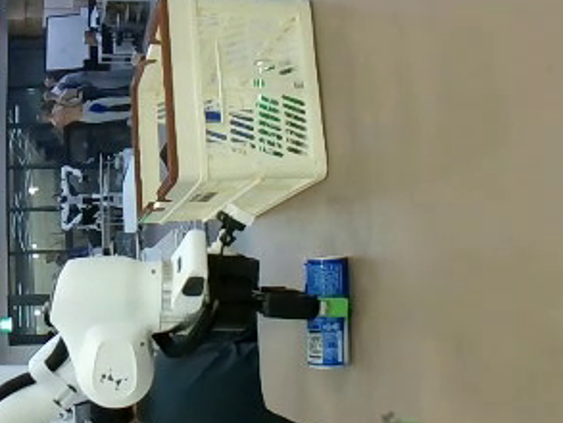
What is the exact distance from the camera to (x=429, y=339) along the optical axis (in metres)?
0.655

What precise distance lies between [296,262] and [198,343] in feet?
0.892

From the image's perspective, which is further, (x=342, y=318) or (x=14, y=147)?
(x=14, y=147)

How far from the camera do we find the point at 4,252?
187.68 inches

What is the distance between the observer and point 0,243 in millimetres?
4772

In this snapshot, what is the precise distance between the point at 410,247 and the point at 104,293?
1.091ft

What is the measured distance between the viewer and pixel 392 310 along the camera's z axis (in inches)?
28.80

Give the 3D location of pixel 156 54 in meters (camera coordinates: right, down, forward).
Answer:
(-0.200, -0.258, 1.101)

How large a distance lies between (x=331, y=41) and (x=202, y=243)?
31.0cm

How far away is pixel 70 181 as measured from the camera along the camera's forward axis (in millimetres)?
4989

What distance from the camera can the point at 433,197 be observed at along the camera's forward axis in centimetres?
64.8

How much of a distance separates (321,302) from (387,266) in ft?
0.371

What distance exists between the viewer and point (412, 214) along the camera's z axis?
68.8cm

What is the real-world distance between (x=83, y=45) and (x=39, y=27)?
15.16 inches

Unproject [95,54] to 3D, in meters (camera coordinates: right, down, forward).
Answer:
(-1.432, -1.240, 5.190)

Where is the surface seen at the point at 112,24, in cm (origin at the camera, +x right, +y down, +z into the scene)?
(-131.3, -150.2, 525.5)

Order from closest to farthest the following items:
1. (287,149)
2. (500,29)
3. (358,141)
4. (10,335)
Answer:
(500,29) < (358,141) < (287,149) < (10,335)

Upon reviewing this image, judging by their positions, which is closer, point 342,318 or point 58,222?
point 342,318

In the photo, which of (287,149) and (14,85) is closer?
(287,149)

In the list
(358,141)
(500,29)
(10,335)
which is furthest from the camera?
(10,335)

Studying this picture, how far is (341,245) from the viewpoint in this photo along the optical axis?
858 millimetres

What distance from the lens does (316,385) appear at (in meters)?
0.953

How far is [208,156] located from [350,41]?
221 millimetres
